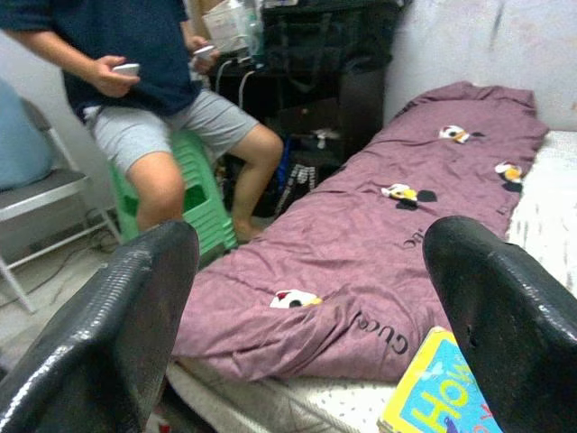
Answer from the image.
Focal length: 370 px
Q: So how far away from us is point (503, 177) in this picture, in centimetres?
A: 93.4
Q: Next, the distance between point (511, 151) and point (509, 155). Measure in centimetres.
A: 4.6
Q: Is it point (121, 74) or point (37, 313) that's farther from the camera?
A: point (37, 313)
